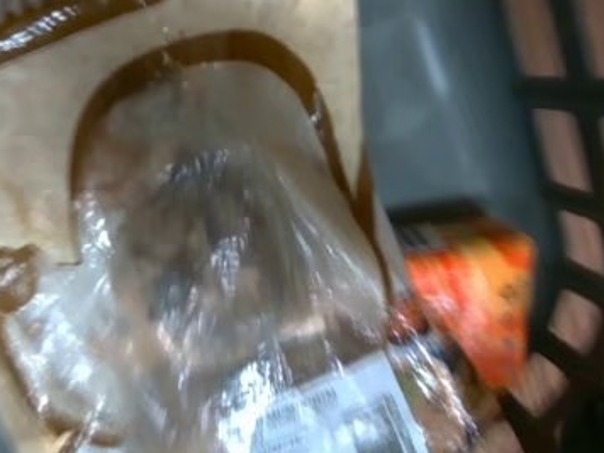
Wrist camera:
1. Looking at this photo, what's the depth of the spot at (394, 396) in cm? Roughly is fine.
14
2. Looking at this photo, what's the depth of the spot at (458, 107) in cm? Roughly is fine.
18
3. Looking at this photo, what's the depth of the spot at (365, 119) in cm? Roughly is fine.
17
